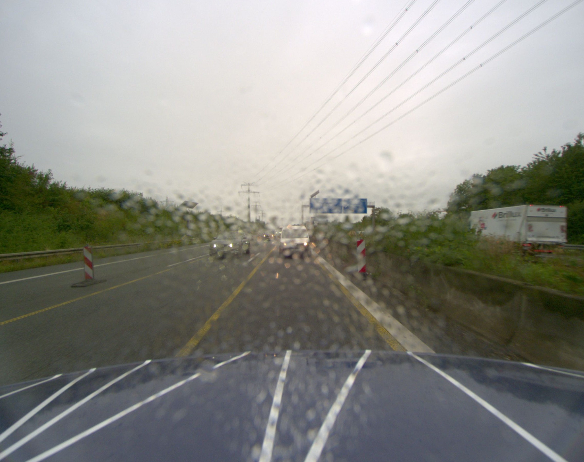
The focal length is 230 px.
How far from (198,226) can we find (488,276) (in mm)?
52050

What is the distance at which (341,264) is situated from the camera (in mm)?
10658

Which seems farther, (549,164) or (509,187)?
(509,187)

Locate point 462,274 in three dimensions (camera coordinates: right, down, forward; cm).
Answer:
(308, 78, 426)

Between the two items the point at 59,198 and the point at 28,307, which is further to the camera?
the point at 59,198

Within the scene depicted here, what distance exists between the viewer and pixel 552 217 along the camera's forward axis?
13.2 metres

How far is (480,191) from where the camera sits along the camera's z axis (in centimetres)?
3849

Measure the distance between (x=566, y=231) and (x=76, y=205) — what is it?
35.9m

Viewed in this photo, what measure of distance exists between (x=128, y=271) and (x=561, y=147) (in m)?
41.7

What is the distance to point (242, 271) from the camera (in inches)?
381

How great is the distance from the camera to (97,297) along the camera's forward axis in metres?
6.17

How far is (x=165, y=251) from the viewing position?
20.2 meters

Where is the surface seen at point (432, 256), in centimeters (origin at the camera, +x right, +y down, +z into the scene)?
(310, 56, 520)

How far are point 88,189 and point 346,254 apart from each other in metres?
32.5

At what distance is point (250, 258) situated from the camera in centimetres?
1401

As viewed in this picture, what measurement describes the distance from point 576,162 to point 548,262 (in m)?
32.6

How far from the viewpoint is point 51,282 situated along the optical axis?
8.37m

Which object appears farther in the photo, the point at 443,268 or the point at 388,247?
the point at 388,247

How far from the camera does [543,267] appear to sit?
162 inches

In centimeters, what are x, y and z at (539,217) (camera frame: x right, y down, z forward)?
(1449, -77, 1390)

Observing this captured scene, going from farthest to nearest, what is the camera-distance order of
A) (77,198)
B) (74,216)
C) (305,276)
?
1. (77,198)
2. (74,216)
3. (305,276)

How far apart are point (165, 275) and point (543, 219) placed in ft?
65.9

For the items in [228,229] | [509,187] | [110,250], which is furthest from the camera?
[228,229]
